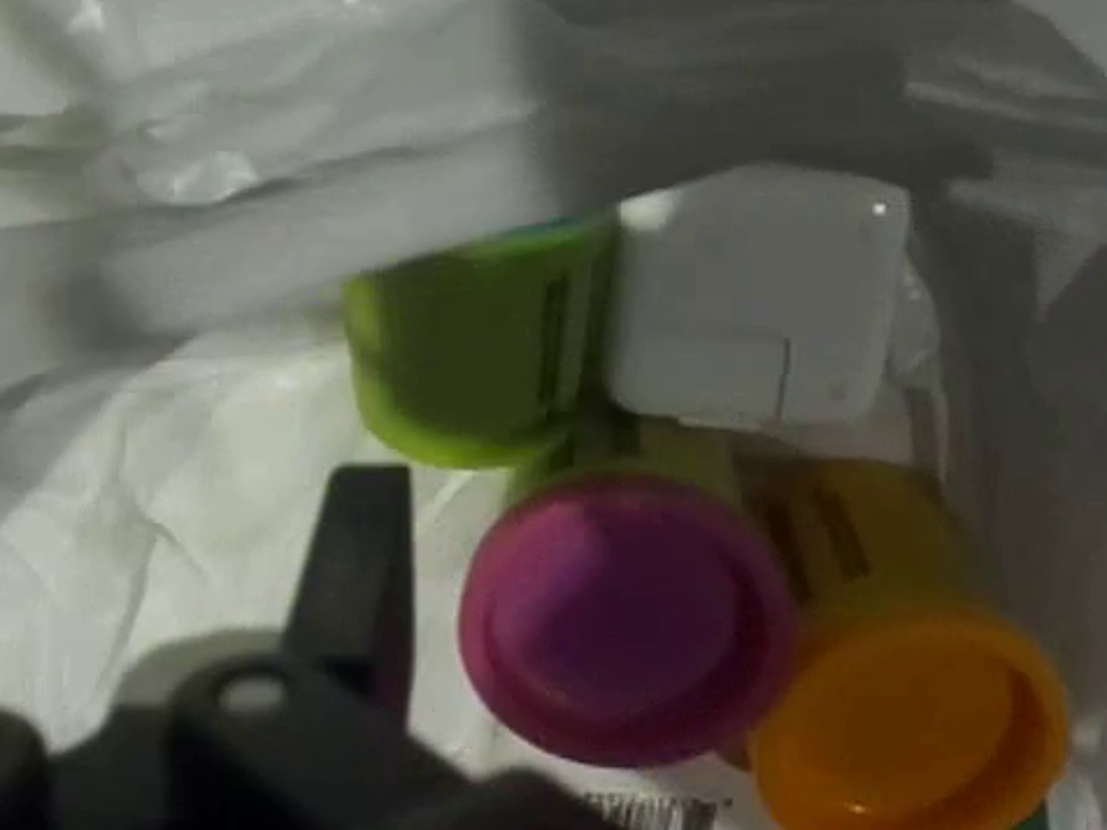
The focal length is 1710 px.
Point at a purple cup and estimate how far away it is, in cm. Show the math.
Position in the image: (629, 628)
Opposite edges: (459, 620), (796, 620)
Apparent size = 796 - 459 = 337 px
Physical size: about 5.0 cm
Depth = focal length * physical size / apparent size = 1710 * 5.0 / 337 = 25.4 cm
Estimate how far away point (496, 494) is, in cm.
30.2
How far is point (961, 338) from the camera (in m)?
0.29
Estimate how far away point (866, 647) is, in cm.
25.7
